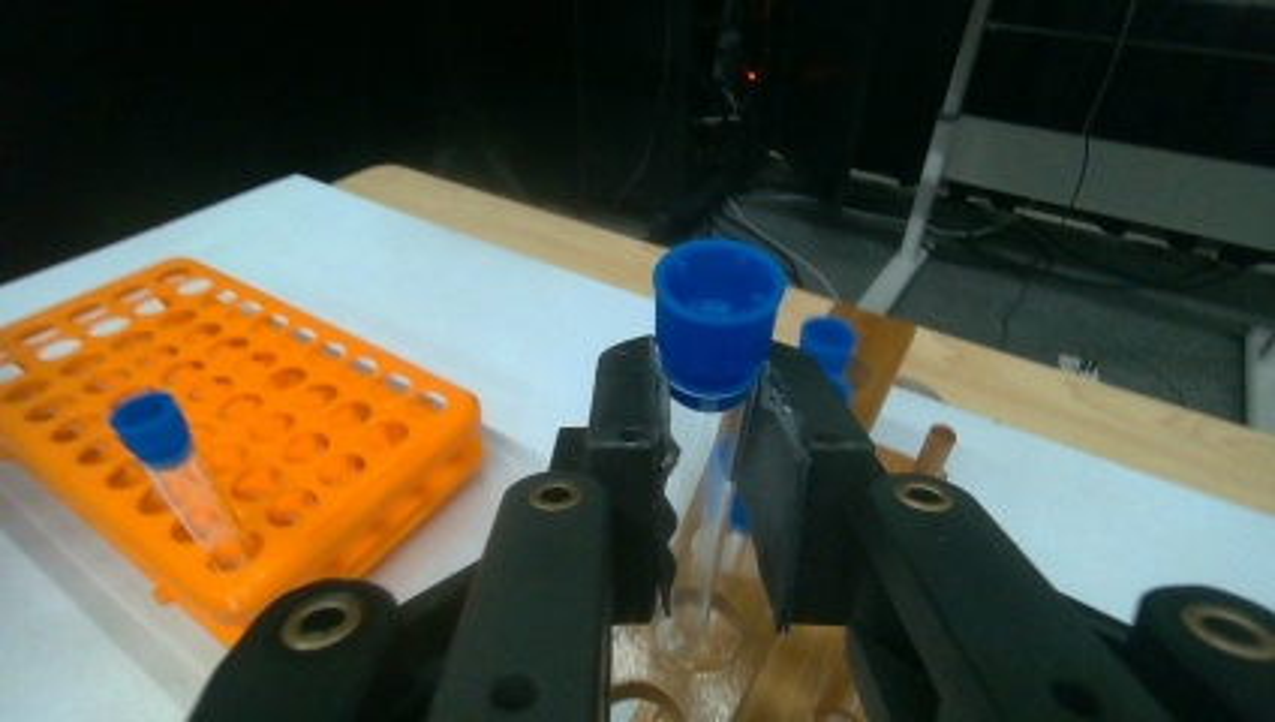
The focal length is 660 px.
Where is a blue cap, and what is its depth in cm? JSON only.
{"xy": [720, 278], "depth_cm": 7.4}
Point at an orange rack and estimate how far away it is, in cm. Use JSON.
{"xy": [338, 437], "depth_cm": 26.6}
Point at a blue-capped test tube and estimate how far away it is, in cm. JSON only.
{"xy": [148, 422], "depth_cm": 17.8}
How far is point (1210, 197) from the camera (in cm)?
130.0
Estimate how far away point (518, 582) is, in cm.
5.6
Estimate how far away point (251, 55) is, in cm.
114.7
